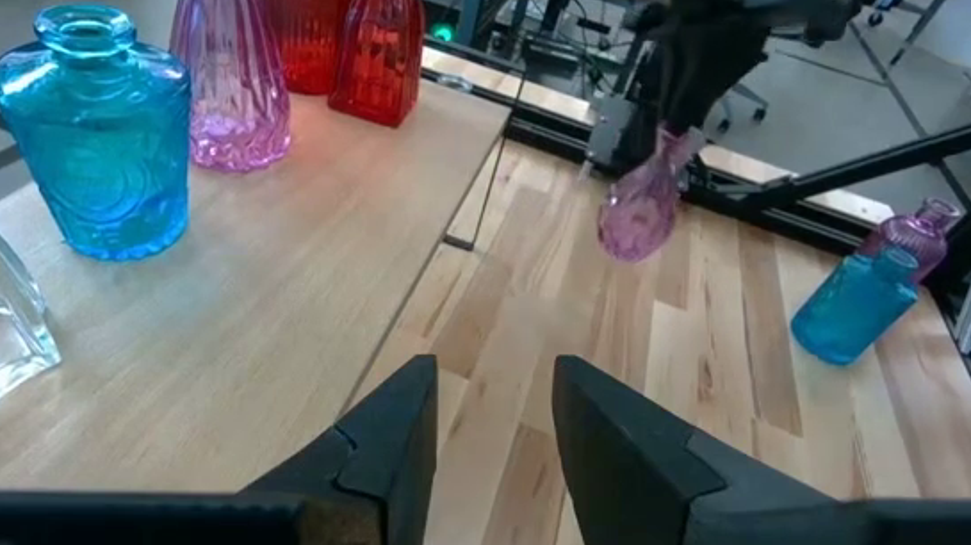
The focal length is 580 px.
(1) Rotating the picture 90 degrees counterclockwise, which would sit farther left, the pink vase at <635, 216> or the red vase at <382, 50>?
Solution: The red vase.
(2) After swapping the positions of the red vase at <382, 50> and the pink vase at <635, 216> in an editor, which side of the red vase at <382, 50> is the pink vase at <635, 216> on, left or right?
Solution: Left.
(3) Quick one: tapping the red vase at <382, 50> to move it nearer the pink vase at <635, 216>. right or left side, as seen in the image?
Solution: Left.
